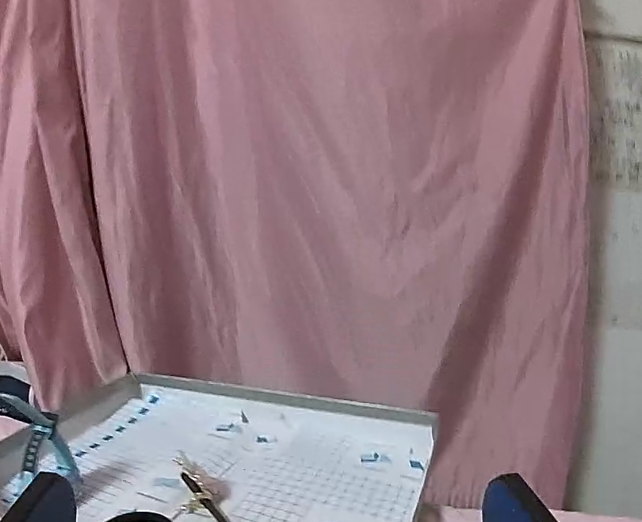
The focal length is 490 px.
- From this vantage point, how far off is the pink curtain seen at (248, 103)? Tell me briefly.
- About 87.4 centimetres.
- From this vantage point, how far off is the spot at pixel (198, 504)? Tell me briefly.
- About 32.6 centimetres.
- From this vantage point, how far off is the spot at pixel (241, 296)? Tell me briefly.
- About 94.2 centimetres.
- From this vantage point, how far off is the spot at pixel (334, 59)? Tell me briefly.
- About 77.1 centimetres.
